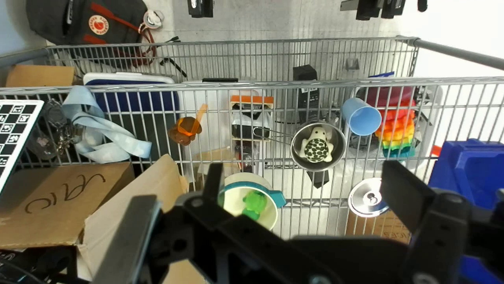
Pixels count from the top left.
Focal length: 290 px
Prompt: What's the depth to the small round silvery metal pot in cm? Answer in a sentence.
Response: The distance between the camera and the small round silvery metal pot comes out to 55.4 centimetres.

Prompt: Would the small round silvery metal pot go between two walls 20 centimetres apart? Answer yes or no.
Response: yes

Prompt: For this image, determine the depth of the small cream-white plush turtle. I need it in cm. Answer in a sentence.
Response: The camera sees the small cream-white plush turtle at a depth of 54.7 centimetres.

